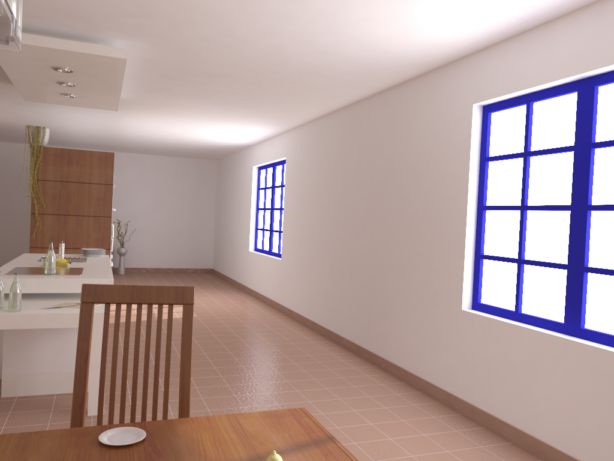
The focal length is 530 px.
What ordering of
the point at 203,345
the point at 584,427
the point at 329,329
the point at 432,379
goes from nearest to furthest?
the point at 584,427, the point at 432,379, the point at 203,345, the point at 329,329

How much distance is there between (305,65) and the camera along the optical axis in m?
4.20

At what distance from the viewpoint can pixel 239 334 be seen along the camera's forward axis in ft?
19.0

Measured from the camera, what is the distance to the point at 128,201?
36.5 ft

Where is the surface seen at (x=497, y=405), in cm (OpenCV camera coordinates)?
(121, 110, 336)

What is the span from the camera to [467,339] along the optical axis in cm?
366

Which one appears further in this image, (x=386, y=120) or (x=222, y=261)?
(x=222, y=261)

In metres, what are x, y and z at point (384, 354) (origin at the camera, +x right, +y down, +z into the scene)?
(0.68, 1.09, 4.70)

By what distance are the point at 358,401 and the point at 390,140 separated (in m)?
2.25

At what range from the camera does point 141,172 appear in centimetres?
1121

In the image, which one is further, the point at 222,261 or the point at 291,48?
the point at 222,261

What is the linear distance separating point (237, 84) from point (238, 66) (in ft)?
1.95

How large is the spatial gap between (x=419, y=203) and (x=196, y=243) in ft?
26.7

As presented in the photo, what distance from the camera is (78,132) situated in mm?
8470

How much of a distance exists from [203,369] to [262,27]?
2.72 metres

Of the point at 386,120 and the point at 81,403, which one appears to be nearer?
the point at 81,403

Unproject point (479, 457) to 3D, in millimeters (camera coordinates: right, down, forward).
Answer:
(971, 1274, 2984)

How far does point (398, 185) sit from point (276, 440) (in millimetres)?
3499

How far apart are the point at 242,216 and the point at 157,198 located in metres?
2.75

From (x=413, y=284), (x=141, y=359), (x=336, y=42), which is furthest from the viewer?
(x=141, y=359)

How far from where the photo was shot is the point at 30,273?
3.83m

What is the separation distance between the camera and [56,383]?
3.67 m

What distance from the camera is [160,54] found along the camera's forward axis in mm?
4098
